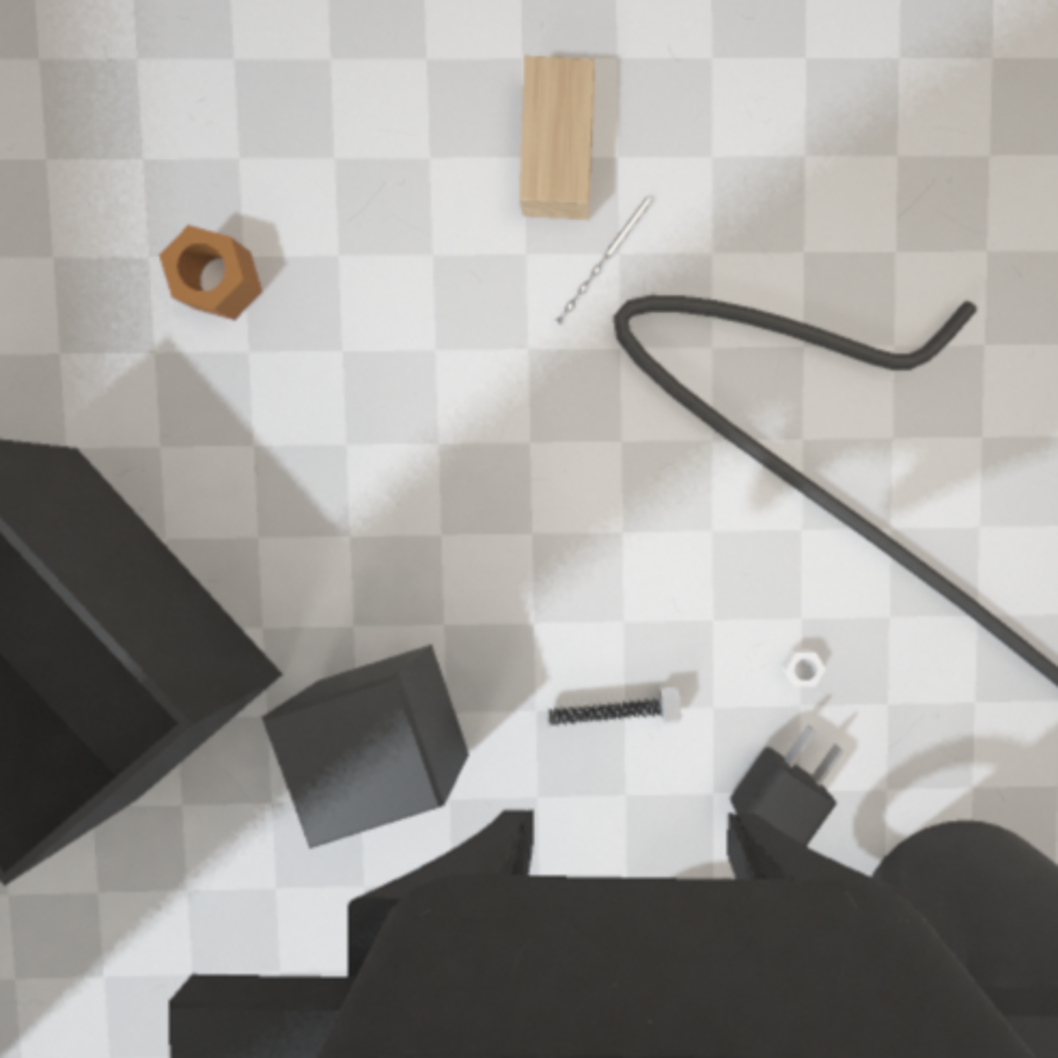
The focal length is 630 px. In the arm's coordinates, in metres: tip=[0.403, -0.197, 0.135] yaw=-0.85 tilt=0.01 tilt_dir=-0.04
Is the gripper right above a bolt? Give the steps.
Bolt: pixel (621, 710)
Spot straight below the gripper: (612, 691)
Error right in the image ≈ 0.004 m
Error up in the image ≈ -0.005 m
Image right, in the arm's axes = (cos(yaw), sin(yaw)) = (cos(-0.85), sin(-0.85)) = (0.660, -0.751)
Image up, in the arm's axes = (-sin(yaw), cos(yaw)) = (0.751, 0.660)
Move = error right × image right + error up × image up = 0.004 × (0.660, -0.751) + (-0.005) × (0.751, 0.660) = (-0.001, -0.006) m
Target = tip + move = (0.403, -0.197) + (-0.001, -0.006) = (0.402, -0.203) m
Length of the move = √((-0.001)² + (-0.006)²) = 0.006 m
Lined up (within 0.02 m)? 0.006 < 0.02, so yes
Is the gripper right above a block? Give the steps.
Block: pixel (369, 746)
Spot straight below the gripper: (612, 691)
Error right in the image ≈ -0.077 m
Error up in the image ≈ -0.006 m
Image right, in the arm's axes = (cos(yaw), sin(yaw)) = (cos(-0.85), sin(-0.85)) = (0.660, -0.751)
Image up, in the arm's axes = (-sin(yaw), cos(yaw)) = (0.751, 0.660)
Move = error right × image right + error up × image up = -0.077 × (0.660, -0.751) + (-0.006) × (0.751, 0.660) = (-0.055, 0.054) m
Target = tip + move = (0.403, -0.197) + (-0.055, 0.054) = (0.348, -0.143) m
Length of the move = √((-0.055)² + 0.054²) = 0.077 m
Lined up (within 0.02 m)? 0.077 ≥ 0.02, so no
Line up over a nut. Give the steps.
Nut: pixel (811, 675)
Spot straight below the gripper: (612, 691)
Error right in the image ≈ 0.075 m
Error up in the image ≈ 0.008 m
Image right, in the arm's axes = (cos(yaw), sin(yaw)) = (cos(-0.85), sin(-0.85)) = (0.660, -0.751)
Image up, in the arm's axes = (-sin(yaw), cos(yaw)) = (0.751, 0.660)
Move = error right × image right + error up × image up = 0.075 × (0.660, -0.751) + 0.008 × (0.751, 0.660) = (0.056, -0.051) m
Target = tip + move = (0.403, -0.197) + (0.056, -0.051) = (0.459, -0.248) m
Length of the move = √(0.056² + (-0.051)²) = 0.076 m
Lined up to begin with (within 0.02 m)? 0.076 ≥ 0.02, so no
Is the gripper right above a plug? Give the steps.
Plug: pixel (787, 789)
Spot straight below the gripper: (612, 691)
Error right in the image ≈ 0.062 m
Error up in the image ≈ -0.028 m
Image right, in the arm's axes = (cos(yaw), sin(yaw)) = (cos(-0.85), sin(-0.85)) = (0.660, -0.751)
Image up, in the arm's axes = (-sin(yaw), cos(yaw)) = (0.751, 0.660)
Move = error right × image right + error up × image up = 0.062 × (0.660, -0.751) + (-0.028) × (0.751, 0.660) = (0.020, -0.065) m
Target = tip + move = (0.403, -0.197) + (0.020, -0.065) = (0.423, -0.262) m
Length of the move = √(0.020² + (-0.065)²) = 0.068 m
Lined up (within 0.02 m)? 0.068 ≥ 0.02, so no
